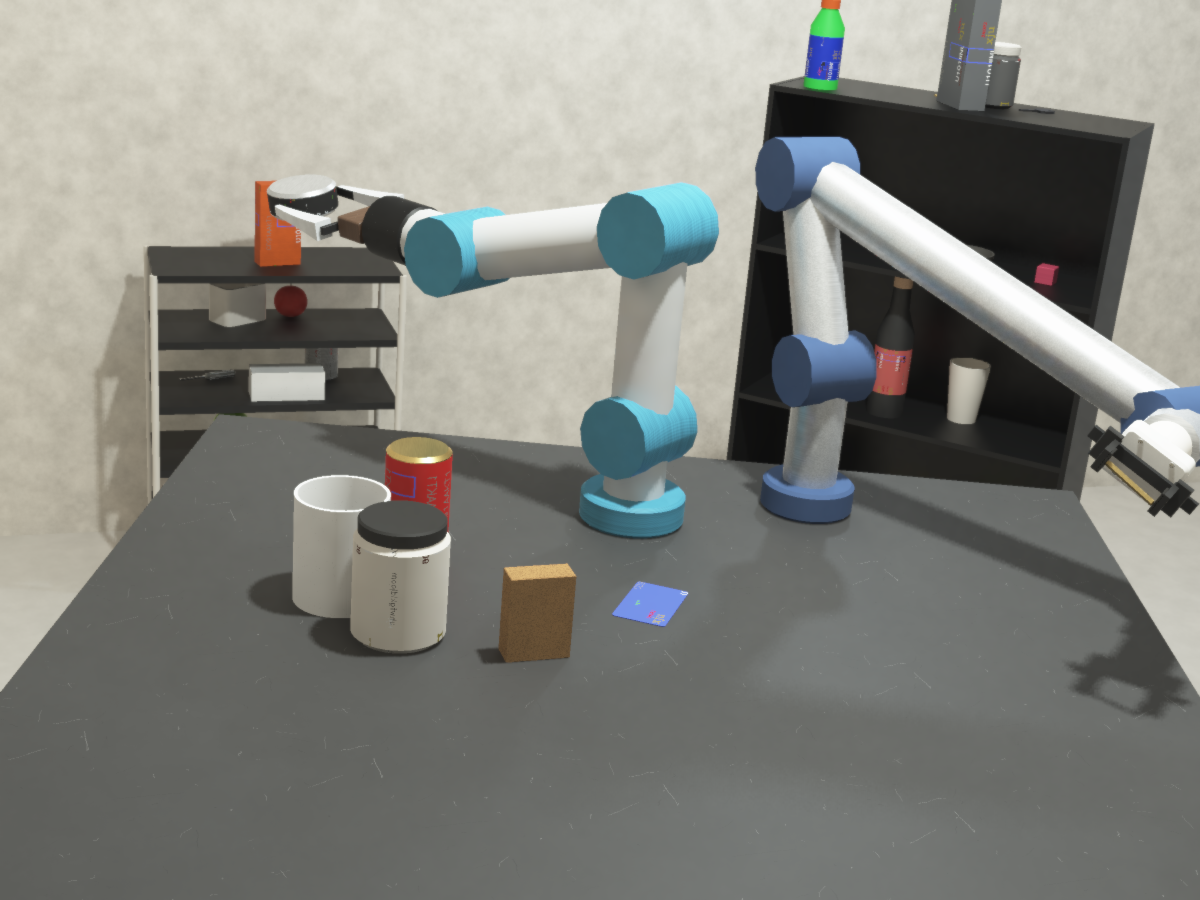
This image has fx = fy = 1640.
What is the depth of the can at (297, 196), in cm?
197.8
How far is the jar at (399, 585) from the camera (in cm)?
147.8
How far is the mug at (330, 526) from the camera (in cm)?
159.3
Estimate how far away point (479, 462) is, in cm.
195.0
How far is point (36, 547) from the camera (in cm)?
375.5
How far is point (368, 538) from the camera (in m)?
1.46
